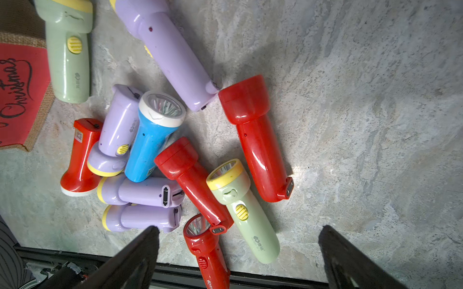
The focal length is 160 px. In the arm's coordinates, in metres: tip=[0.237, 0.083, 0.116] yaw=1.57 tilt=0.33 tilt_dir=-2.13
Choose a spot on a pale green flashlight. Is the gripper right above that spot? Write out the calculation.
Pale green flashlight: pixel (229, 181)
Spot straight below the gripper: (257, 173)
Error right in the picture: about -0.028 m
Error up in the picture: about -0.009 m
Picture right, in the arm's axes = (cos(yaw), sin(yaw)) = (cos(1.57), sin(1.57)) = (0.001, 1.000)
Picture up, in the arm's axes = (-sin(yaw), cos(yaw)) = (-1.000, 0.001)
Move = error right * picture right + error up * picture up = -0.028 * (0.001, 1.000) + (-0.009) * (-1.000, 0.001) = (0.009, -0.028) m
Target = tip + move = (0.237, 0.083) + (0.009, -0.028) = (0.246, 0.055) m
Length of the move = sqrt(0.009^2 + (-0.028)^2) = 0.029 m
Lined up (within 0.02 m)? 0.029 >= 0.02, so no
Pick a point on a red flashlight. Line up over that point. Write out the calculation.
Red flashlight: pixel (176, 161)
Spot straight below the gripper: (257, 173)
Error right in the picture: about -0.093 m
Error up in the picture: about 0.003 m
Picture right, in the arm's axes = (cos(yaw), sin(yaw)) = (cos(1.57), sin(1.57)) = (0.001, 1.000)
Picture up, in the arm's axes = (-sin(yaw), cos(yaw)) = (-1.000, 0.001)
Move = error right * picture right + error up * picture up = -0.093 * (0.001, 1.000) + 0.003 * (-1.000, 0.001) = (-0.003, -0.093) m
Target = tip + move = (0.237, 0.083) + (-0.003, -0.093) = (0.234, -0.010) m
Length of the move = sqrt((-0.003)^2 + (-0.093)^2) = 0.093 m
Lined up before the move (within 0.02 m)? 0.093 >= 0.02, so no
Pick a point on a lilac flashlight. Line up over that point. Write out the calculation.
Lilac flashlight: pixel (108, 157)
Spot straight below the gripper: (257, 173)
Error right in the picture: about -0.202 m
Error up in the picture: about -0.004 m
Picture right, in the arm's axes = (cos(yaw), sin(yaw)) = (cos(1.57), sin(1.57)) = (0.001, 1.000)
Picture up, in the arm's axes = (-sin(yaw), cos(yaw)) = (-1.000, 0.001)
Move = error right * picture right + error up * picture up = -0.202 * (0.001, 1.000) + (-0.004) * (-1.000, 0.001) = (0.004, -0.202) m
Target = tip + move = (0.237, 0.083) + (0.004, -0.202) = (0.241, -0.119) m
Length of the move = sqrt(0.004^2 + (-0.202)^2) = 0.202 m
Lined up before the move (within 0.02 m)? 0.202 >= 0.02, so no
